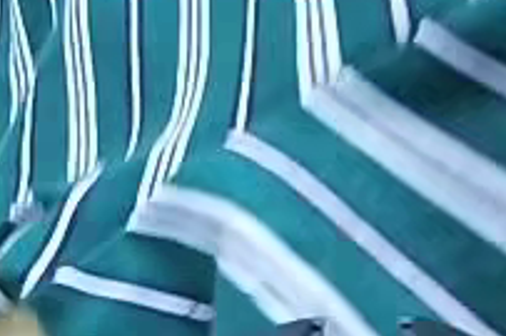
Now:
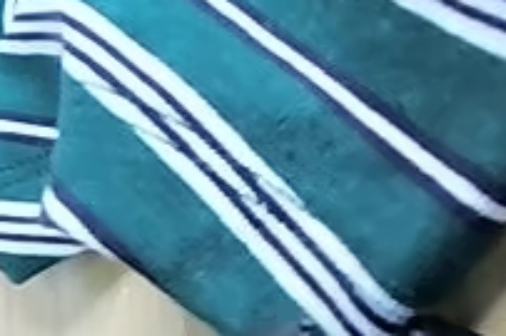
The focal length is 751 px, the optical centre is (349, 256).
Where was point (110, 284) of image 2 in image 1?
out of view
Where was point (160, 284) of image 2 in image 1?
out of view
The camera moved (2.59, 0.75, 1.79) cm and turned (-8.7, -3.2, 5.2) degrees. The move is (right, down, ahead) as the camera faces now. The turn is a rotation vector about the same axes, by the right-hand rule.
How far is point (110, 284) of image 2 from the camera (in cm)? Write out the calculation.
Same point in image 1: out of view, so can't triangulate
Depth by eye ≈ 15.1 cm
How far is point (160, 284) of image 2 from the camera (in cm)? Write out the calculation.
Same point in image 1: out of view, so can't triangulate
Depth by eye ≈ 11.0 cm
